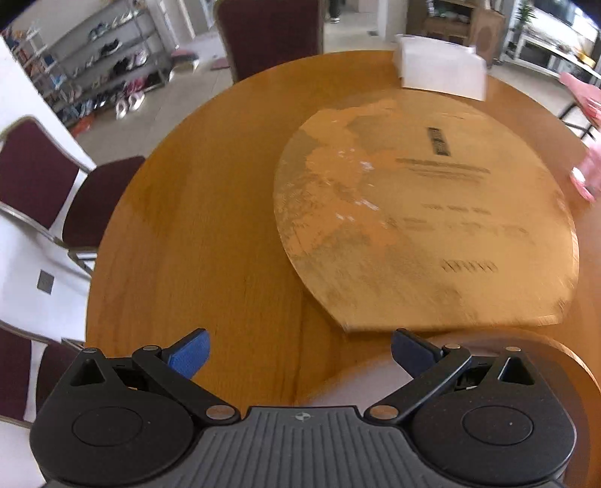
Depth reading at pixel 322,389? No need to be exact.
24 cm
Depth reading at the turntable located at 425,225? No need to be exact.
25 cm
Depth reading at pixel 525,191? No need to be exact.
25 cm
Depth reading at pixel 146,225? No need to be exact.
33 cm
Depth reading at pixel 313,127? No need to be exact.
31 cm
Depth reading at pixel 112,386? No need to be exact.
6 cm
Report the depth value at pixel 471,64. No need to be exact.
33 cm
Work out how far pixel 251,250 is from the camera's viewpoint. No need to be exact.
30 cm
